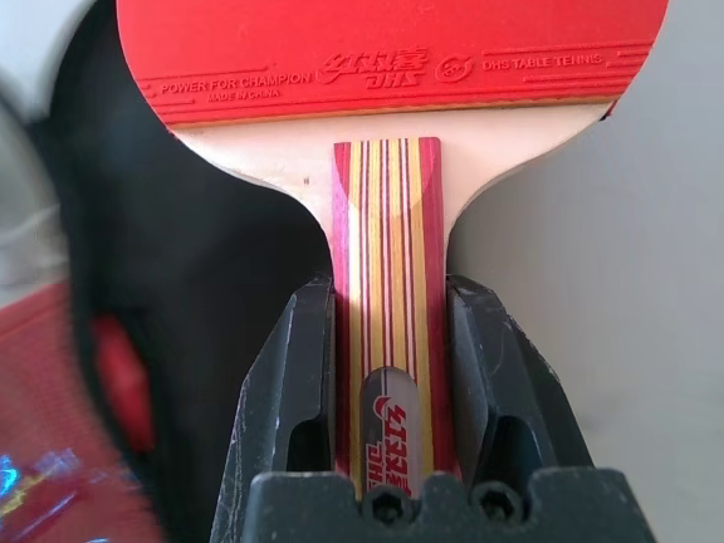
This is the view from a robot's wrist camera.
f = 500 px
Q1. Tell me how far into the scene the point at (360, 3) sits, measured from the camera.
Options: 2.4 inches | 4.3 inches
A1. 4.3 inches

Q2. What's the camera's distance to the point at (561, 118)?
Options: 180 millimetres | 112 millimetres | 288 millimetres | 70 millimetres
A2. 112 millimetres

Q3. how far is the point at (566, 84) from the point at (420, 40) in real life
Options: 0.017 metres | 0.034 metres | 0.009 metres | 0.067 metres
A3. 0.034 metres

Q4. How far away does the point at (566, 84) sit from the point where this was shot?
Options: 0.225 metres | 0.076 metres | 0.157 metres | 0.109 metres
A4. 0.109 metres

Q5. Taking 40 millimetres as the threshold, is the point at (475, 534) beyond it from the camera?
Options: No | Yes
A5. Yes

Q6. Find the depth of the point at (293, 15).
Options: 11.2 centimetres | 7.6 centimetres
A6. 11.2 centimetres

